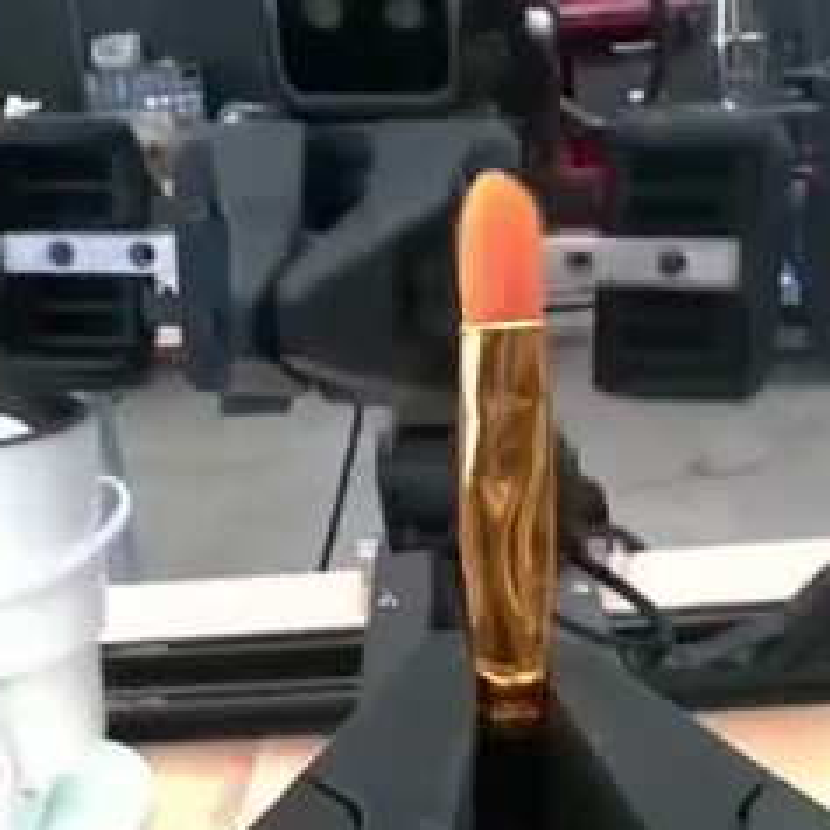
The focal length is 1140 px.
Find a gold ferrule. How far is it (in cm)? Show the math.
Position in the image: (506, 460)
Endpoints: (507, 323), (507, 723)
Span in the image = 723 − 323 = 400 px
Actual span ≈ 3.4 cm
Depth = focal length × actual span ÷ span in the image = 1140 × 3.4 ÷ 400 = 9.7 cm
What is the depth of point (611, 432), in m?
3.459
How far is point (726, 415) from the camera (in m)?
3.536
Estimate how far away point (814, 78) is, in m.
3.604
